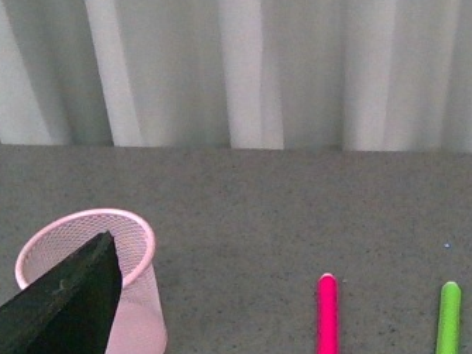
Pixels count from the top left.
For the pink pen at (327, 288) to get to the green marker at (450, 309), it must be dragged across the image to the right.
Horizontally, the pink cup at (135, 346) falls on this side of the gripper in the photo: left
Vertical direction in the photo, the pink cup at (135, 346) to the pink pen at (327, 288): up.
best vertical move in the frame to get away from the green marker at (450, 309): up
